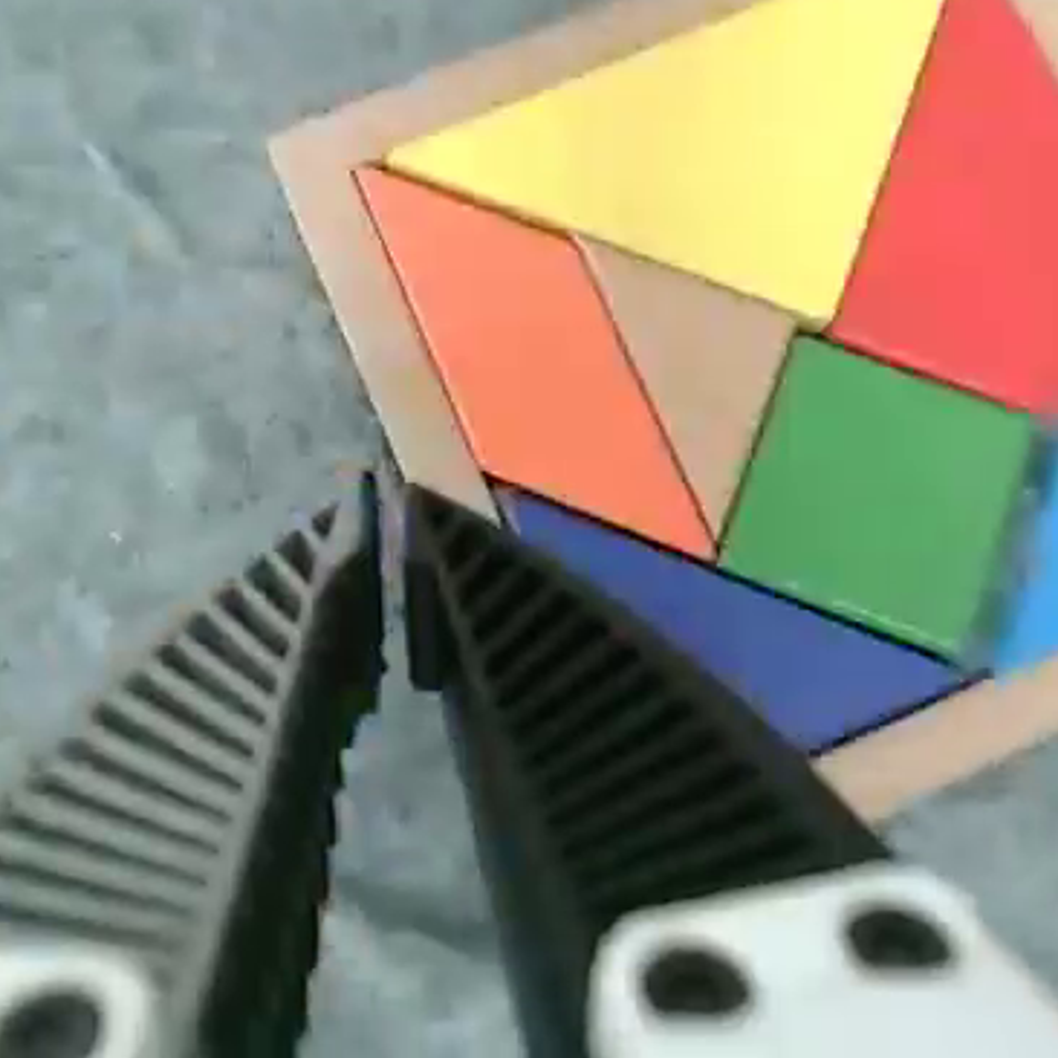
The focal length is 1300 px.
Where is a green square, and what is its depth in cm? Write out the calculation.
Position in the image: (883, 475)
Edges: (756, 451), (1000, 540)
Size in the image = √((1000 − 756)² + (540 − 451)²) = 260 px
Actual size ≈ 3.4 cm
Distance = focal length × actual size / size in the image = 1300 × 3.4 / 260 = 17.0 cm
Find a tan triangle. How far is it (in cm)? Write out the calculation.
Position in the image: (703, 345)
Edges: (645, 390), (792, 322)
Size in the image = √((792 − 645)² + (390 − 322)²) = 162 px
Actual size ≈ 2.3 cm
Distance = focal length × actual size / size in the image = 1300 × 2.3 / 162 = 18.5 cm
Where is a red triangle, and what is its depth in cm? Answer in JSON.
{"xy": [1013, 278], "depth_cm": 18.6}
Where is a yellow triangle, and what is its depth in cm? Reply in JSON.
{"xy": [724, 151], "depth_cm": 19.1}
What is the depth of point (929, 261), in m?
0.186
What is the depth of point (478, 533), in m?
0.119
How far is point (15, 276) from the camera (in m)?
0.197
